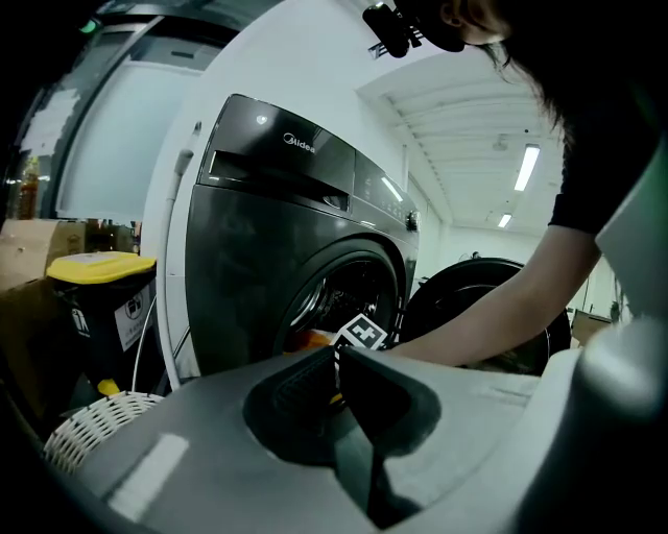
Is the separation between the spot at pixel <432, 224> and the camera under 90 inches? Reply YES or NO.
NO

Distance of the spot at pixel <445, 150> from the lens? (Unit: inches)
72.0 inches

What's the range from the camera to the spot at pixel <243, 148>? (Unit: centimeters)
13.3 centimeters

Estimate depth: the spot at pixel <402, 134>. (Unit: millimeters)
1643 millimeters

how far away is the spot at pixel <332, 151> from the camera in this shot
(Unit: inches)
7.9 inches

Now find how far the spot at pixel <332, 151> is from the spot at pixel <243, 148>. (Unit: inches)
4.9 inches

